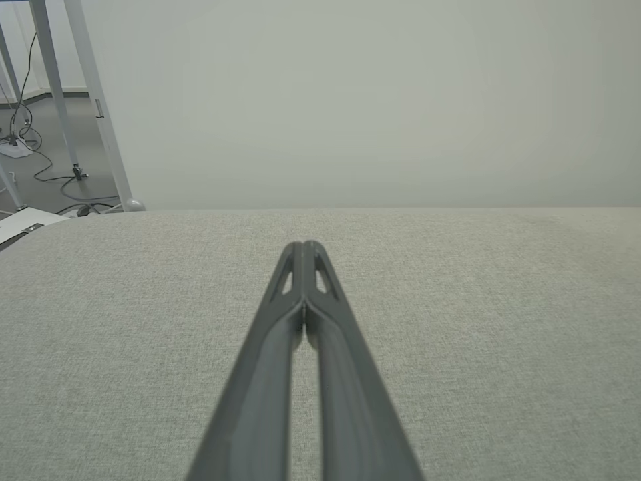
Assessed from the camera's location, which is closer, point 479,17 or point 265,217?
point 265,217

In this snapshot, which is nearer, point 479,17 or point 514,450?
point 514,450

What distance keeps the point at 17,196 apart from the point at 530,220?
4.641 ft

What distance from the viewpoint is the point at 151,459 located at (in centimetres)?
18.0

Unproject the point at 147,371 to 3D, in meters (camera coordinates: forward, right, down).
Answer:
(0.221, -0.121, 0.092)

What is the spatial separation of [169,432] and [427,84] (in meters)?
0.549

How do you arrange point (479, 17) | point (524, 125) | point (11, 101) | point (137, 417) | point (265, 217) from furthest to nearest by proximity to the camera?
point (11, 101)
point (524, 125)
point (479, 17)
point (265, 217)
point (137, 417)

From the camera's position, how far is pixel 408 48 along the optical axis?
483 mm

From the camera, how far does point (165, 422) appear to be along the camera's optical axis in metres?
0.196

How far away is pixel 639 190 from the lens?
674 millimetres

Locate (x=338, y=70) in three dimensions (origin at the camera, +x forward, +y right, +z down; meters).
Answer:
(0.489, 0.028, -0.257)

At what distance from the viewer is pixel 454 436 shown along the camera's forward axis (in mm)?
205

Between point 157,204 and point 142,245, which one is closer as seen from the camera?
point 142,245

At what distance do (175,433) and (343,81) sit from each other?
0.490 meters

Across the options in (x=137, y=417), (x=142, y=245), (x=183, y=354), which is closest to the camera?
(x=137, y=417)

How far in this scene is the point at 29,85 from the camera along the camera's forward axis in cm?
192.6

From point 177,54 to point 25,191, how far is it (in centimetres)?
108.7

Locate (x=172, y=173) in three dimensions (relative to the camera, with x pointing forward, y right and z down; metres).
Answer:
(0.551, -0.259, -0.118)

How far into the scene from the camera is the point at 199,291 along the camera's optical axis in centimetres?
28.6

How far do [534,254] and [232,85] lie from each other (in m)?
0.453

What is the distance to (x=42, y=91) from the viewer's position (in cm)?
206.7

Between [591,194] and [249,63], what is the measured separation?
688 millimetres

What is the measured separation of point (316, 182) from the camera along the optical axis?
0.591 meters
